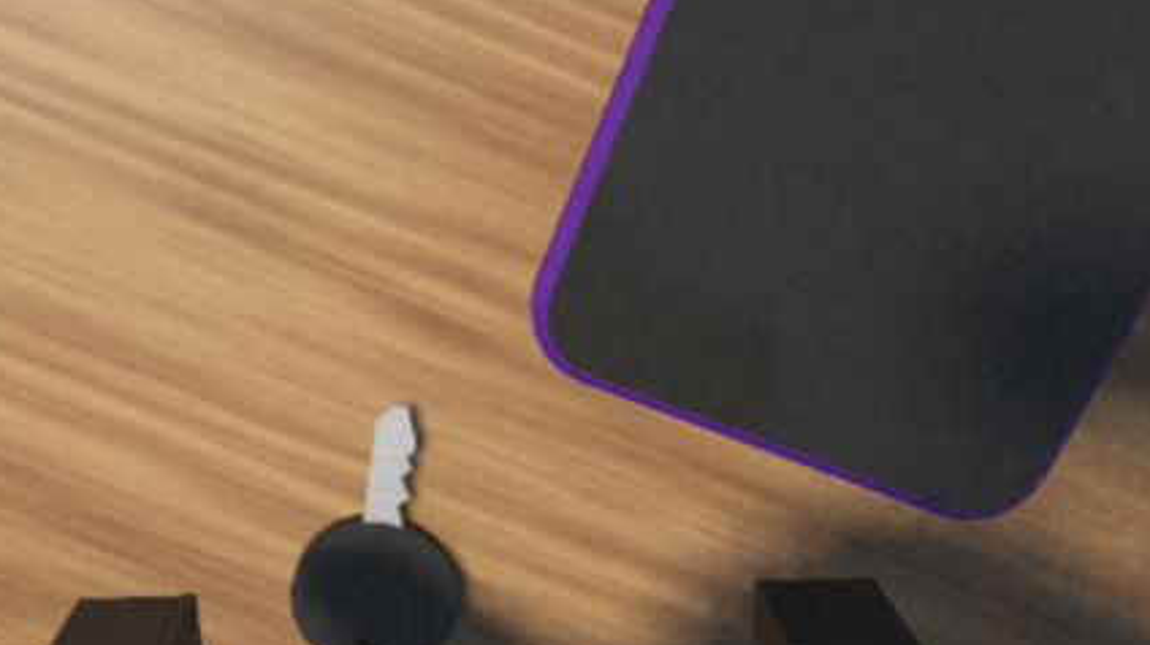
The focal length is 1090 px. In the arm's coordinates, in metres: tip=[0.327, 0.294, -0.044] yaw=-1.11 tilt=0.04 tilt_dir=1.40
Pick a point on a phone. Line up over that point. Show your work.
Phone: at (947, 60)
Where the gripper would land: (480, 478)
Offset right in the picture: about 0.060 m
Offset up in the picture: about 0.061 m
Picture right, in the arm's axes = (cos(yaw), sin(yaw)) = (cos(-1.11), sin(-1.11)) = (0.445, -0.896)
Picture up, in the arm's axes = (-sin(yaw), cos(yaw)) = (0.896, 0.445)
Move = offset right * picture right + offset up * picture up = 0.060 * (0.445, -0.896) + 0.061 * (0.896, 0.445) = (0.081, -0.027) m
New position = tip + move = (0.327, 0.294) + (0.081, -0.027) = (0.408, 0.267) m
Distance to move = sqrt(0.081^2 + (-0.027)^2) = 0.085 m
Lined up before the move (within 0.02 m)? 0.085 >= 0.02, so no
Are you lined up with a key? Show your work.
Key: at (378, 573)
Where the gripper would land: (480, 478)
Offset right in the picture: about -0.016 m
Offset up in the picture: about -0.013 m
Picture right, in the arm's axes = (cos(yaw), sin(yaw)) = (cos(-1.11), sin(-1.11)) = (0.445, -0.896)
Picture up, in the arm's axes = (-sin(yaw), cos(yaw)) = (0.896, 0.445)
Move = offset right * picture right + offset up * picture up = -0.016 * (0.445, -0.896) + (-0.013) * (0.896, 0.445) = (-0.019, 0.009) m
New position = tip + move = (0.327, 0.294) + (-0.019, 0.009) = (0.308, 0.303) m
Distance to move = sqrt((-0.019)^2 + 0.009^2) = 0.021 m
Lined up (within 0.02 m)? 0.021 >= 0.02, so no
